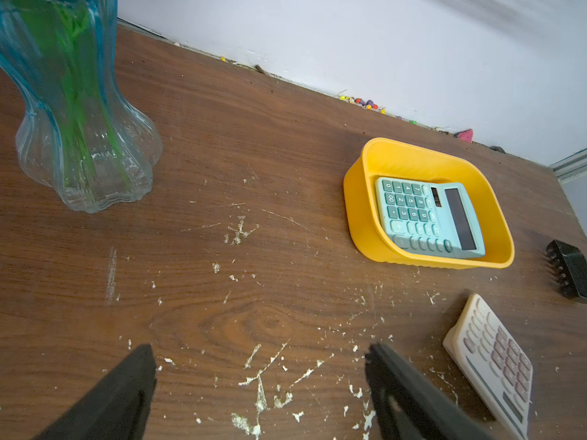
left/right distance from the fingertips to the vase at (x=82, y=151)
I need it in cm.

Close to 13.7 cm left.

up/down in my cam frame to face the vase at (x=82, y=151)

Camera frame says up.

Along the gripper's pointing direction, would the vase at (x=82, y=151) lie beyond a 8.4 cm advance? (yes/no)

Yes

